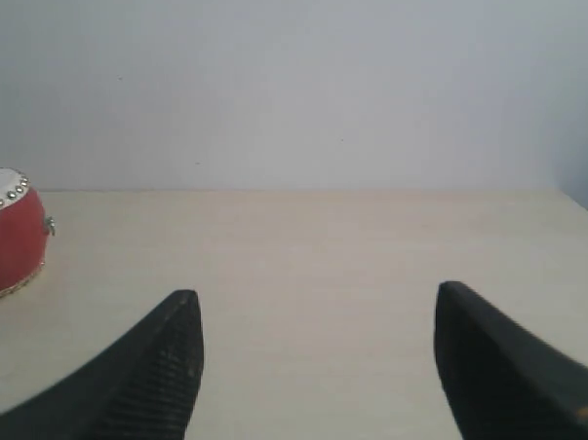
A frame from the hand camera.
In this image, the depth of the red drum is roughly 45.6 cm.
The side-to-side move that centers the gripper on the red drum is 26.4 cm left.
